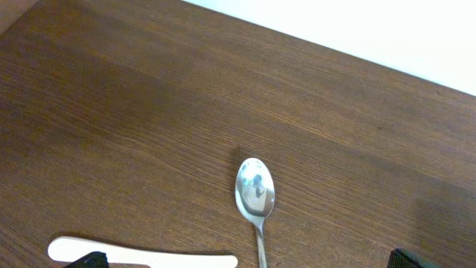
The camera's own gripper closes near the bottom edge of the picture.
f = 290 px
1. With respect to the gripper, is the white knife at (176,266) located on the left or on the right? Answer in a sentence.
Horizontally, the white knife is offset from the gripper to the left.
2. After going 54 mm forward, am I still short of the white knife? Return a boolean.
True
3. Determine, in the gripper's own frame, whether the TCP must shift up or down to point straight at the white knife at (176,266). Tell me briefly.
It's down.
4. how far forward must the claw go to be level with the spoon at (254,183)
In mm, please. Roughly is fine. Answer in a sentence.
Along the gripper's pointing direction, the spoon at (254,183) lies ahead of the fingertips by 186 mm.
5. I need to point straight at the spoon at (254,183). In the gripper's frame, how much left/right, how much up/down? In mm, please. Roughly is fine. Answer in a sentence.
The gripper should go 4 mm to the right and 76 mm down.
